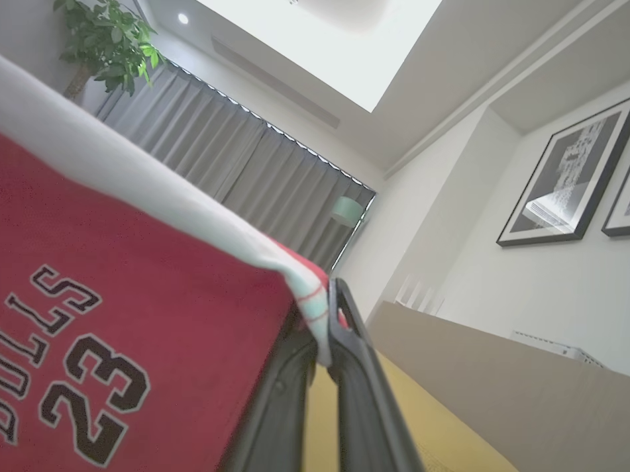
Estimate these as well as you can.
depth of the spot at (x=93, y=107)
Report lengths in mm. roughly 3315 millimetres
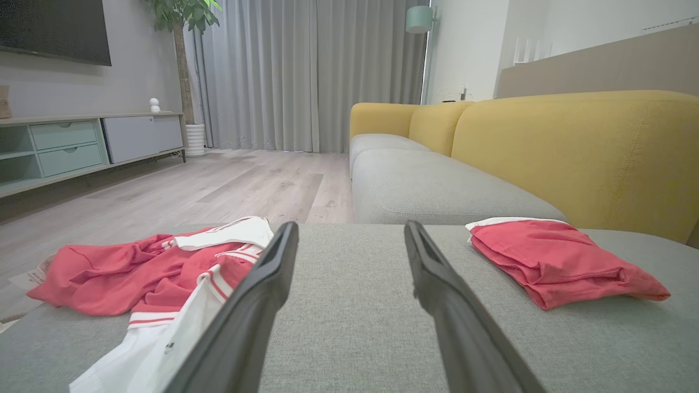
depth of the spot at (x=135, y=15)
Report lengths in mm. roughly 2343 millimetres
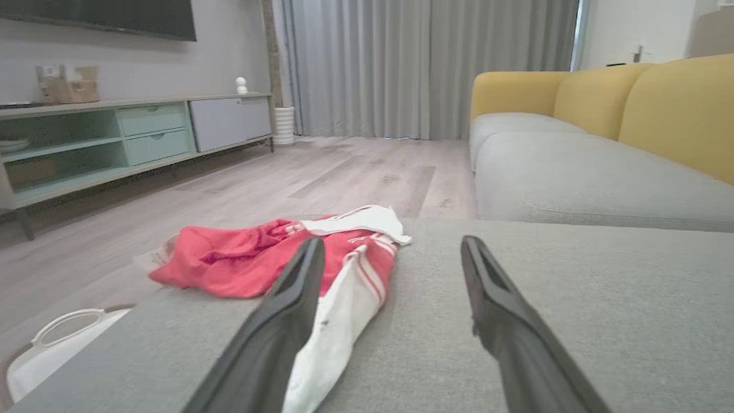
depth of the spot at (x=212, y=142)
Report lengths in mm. roughly 2341 millimetres
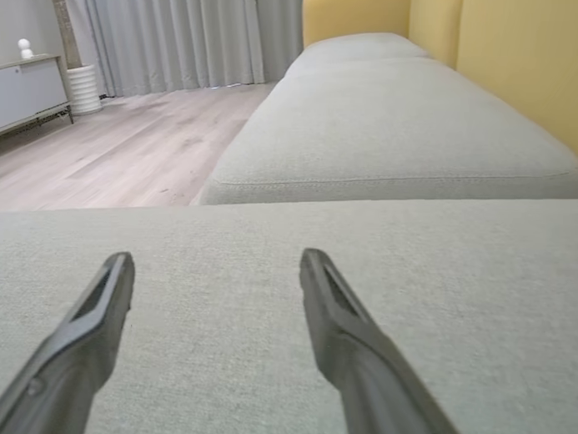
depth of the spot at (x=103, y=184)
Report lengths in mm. roughly 1642 millimetres
